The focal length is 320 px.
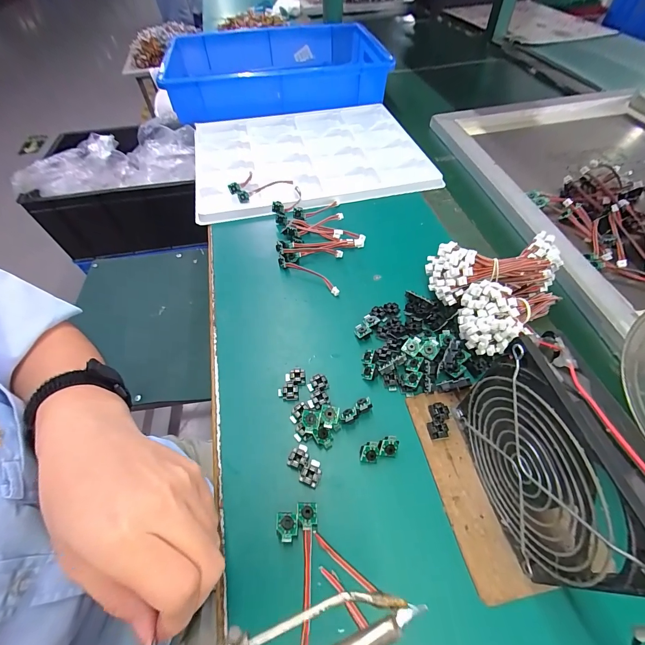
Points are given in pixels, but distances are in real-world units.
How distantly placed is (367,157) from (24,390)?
1.784 feet

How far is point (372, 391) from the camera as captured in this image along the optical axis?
0.975 ft

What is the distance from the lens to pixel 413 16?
1.34 m

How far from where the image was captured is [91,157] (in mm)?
936

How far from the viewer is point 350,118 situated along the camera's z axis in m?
0.61

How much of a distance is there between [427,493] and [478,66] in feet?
3.52

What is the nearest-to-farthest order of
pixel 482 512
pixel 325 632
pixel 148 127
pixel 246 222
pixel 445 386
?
pixel 325 632
pixel 482 512
pixel 445 386
pixel 246 222
pixel 148 127

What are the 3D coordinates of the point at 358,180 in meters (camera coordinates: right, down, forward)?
(0.058, -0.225, 0.513)

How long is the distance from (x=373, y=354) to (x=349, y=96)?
58.4cm

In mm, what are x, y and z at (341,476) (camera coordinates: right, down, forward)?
(15, 123, 257)

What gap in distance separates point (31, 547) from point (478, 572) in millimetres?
282

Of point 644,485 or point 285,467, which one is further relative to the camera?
point 285,467

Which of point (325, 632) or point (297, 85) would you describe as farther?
point (297, 85)

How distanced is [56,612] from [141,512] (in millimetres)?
144

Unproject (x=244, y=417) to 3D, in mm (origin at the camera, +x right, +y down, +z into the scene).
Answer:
(-69, 84, 286)

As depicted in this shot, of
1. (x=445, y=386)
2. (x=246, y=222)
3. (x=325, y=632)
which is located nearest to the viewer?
(x=325, y=632)

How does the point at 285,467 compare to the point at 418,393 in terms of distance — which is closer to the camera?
the point at 285,467

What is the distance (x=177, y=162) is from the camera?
1047mm

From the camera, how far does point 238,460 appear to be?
26.4 centimetres

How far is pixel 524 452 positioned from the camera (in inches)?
7.69

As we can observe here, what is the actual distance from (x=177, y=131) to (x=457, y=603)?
1238 millimetres

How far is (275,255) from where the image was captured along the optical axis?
393 mm

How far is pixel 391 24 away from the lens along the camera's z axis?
1.29 metres
